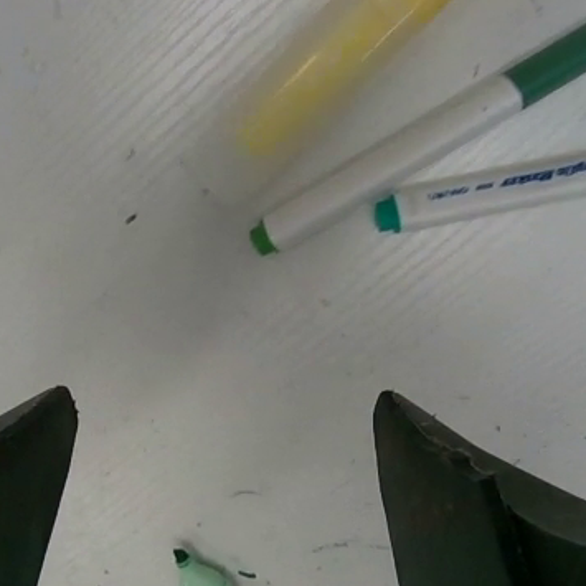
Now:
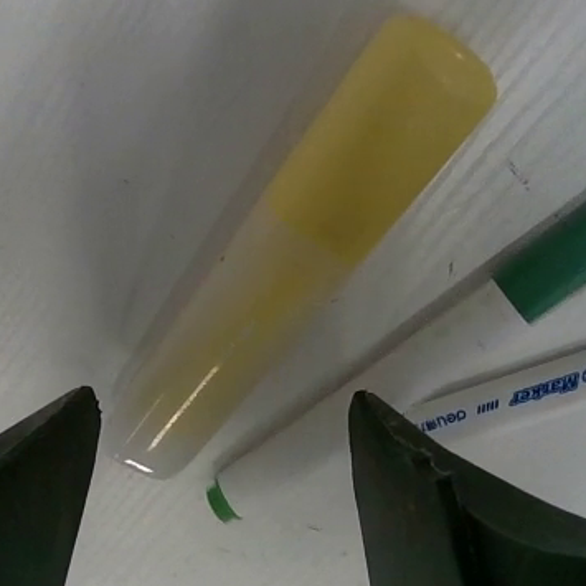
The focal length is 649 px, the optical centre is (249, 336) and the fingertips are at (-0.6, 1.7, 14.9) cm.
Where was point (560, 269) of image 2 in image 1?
[554, 70]
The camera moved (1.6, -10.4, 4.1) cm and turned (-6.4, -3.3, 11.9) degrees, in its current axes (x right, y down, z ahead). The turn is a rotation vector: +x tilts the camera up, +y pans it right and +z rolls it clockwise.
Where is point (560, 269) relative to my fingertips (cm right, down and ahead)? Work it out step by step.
Match in image 1: (554, 70)
Lens distortion: small
Corrected for the turn = (554, 70) rotated by (6.4, 3.3, -11.9) degrees = (546, -96)
Shift in y = -96 - 269 = -365 px
Pixels from centre = -96 - 336 = -432 px
Depth = (focal length · move down - pixels from centre · move ahead) / shift = (649 · (-10.4) - (-432) · 4.1) / (-365) = (-6749.6 - (-1771.2)) / (-365) = -4978.4 / (-365) = 13.6 cm
Right of the camera = (x - centre x) · depth / focal length = (560 - 249) · 13.6 / 649 = 6.5 cm
Down from the camera = (y - centre y) · depth / focal length = (269 - 336) · 13.6 / 649 = -1.4 cm
Offset = (right, down, depth) - fingertips = (6.5, -1.4, 13.6) - (-0.6, 1.7, 14.9) = (7.1, -3.1, -1.3) cm
Between the fingers? no
